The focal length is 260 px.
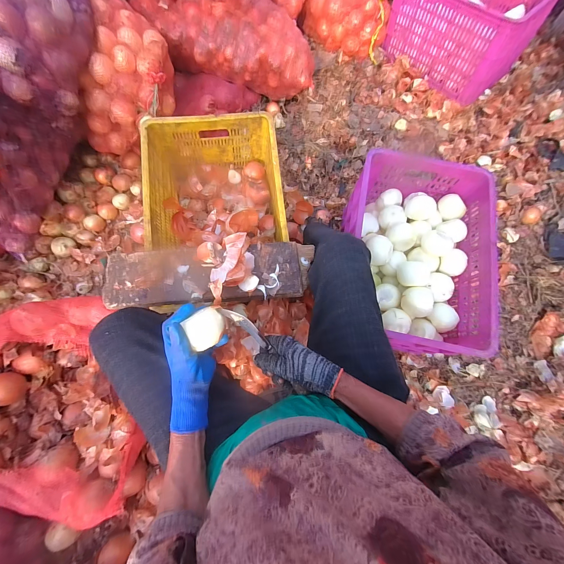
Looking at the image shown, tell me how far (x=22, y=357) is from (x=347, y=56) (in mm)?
1625

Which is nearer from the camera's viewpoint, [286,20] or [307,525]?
[307,525]

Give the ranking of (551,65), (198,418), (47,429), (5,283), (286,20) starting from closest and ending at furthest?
(198,418), (47,429), (5,283), (286,20), (551,65)

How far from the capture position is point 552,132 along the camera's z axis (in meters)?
1.00

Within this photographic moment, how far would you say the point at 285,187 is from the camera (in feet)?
3.29

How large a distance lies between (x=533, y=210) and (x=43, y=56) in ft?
5.17

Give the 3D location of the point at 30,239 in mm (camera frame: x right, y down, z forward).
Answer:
(-764, -129, 780)

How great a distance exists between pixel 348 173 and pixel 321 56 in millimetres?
601

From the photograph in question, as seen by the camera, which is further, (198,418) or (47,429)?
(47,429)

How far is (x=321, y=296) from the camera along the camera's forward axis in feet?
1.75

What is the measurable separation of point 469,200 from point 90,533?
4.616ft

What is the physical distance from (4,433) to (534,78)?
7.160 ft

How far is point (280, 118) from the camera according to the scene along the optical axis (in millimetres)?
1086

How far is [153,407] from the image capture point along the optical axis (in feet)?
1.37

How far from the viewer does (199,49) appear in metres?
0.93

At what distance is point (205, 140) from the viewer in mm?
793

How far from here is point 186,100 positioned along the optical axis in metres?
1.02

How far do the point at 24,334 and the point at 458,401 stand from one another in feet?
4.05

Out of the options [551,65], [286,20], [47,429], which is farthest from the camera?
[551,65]

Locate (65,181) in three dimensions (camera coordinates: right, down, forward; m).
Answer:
(-0.791, -0.368, 0.938)

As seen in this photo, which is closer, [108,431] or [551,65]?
[108,431]

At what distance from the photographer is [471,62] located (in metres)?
0.95

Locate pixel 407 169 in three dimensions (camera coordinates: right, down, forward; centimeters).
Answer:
(39.3, -35.1, 80.1)
